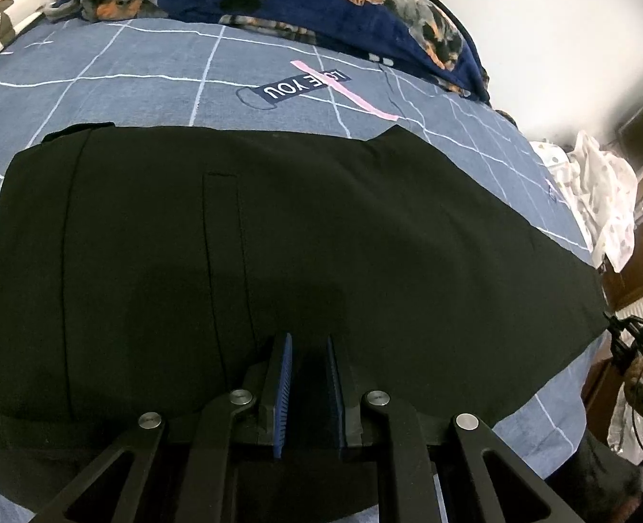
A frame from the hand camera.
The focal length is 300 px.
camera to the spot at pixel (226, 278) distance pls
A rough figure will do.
The depth is 12 cm.
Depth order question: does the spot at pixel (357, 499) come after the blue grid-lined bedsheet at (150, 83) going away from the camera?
no
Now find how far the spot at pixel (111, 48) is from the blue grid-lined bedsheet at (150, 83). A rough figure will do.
It's about 10 cm.
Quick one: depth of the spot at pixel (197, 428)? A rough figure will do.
Close to 6 cm.
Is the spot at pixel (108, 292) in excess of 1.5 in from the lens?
yes
